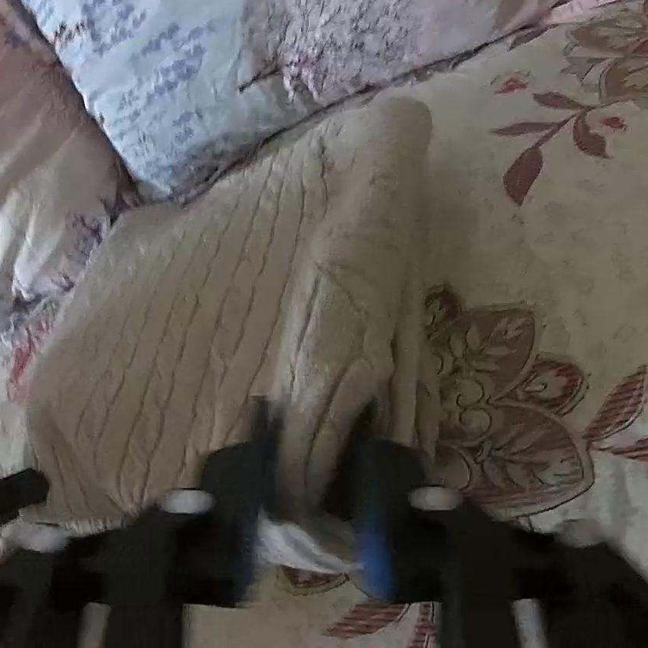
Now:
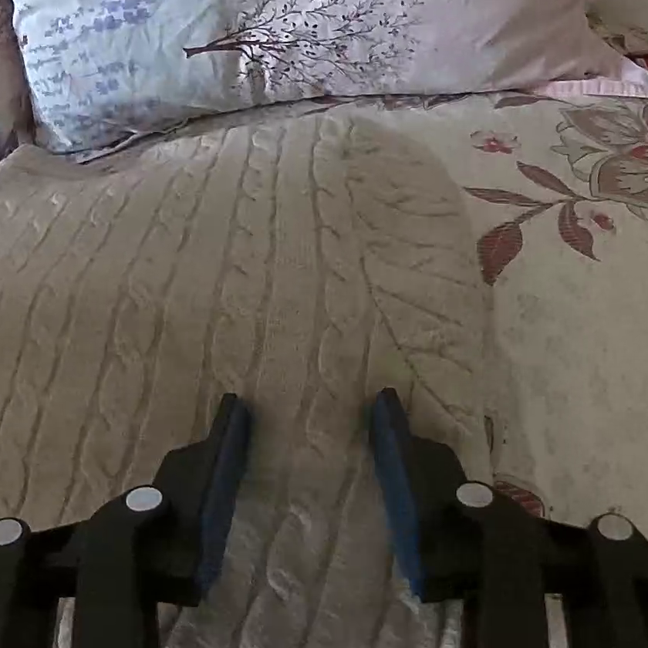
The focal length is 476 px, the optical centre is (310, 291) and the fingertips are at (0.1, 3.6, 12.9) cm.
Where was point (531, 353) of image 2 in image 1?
[559, 251]
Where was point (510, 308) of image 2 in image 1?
[538, 219]
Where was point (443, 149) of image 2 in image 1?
[468, 104]
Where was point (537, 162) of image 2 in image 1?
[549, 88]
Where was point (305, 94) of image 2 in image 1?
[349, 91]
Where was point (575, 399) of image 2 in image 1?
[601, 280]
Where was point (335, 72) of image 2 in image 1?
[364, 66]
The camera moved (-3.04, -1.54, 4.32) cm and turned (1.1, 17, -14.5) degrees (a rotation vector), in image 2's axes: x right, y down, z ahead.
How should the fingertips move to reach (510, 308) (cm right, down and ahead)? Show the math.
Same point in image 1: (538, 219)
Lens distortion: too large to triangulate
Estimated depth: about 16.7 cm
Right of the camera: about 7.5 cm
Down from the camera: about 0.7 cm
From the fingertips = (right, down, depth) - fingertips = (7.5, 0.7, 16.7) - (0.1, 3.6, 12.9) = (7.4, -2.9, 3.8) cm
Between the fingers? no
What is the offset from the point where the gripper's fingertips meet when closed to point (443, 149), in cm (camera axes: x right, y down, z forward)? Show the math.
Same point in image 1: (468, 104)
Lens distortion: too large to triangulate
Estimated depth: about 24.2 cm
Right of the camera: about 7.2 cm
Down from the camera: about -7.7 cm
From the fingertips = (right, down, depth) - fingertips = (7.2, -7.7, 24.2) - (0.1, 3.6, 12.9) = (7.1, -11.3, 11.3) cm
Between the fingers? no
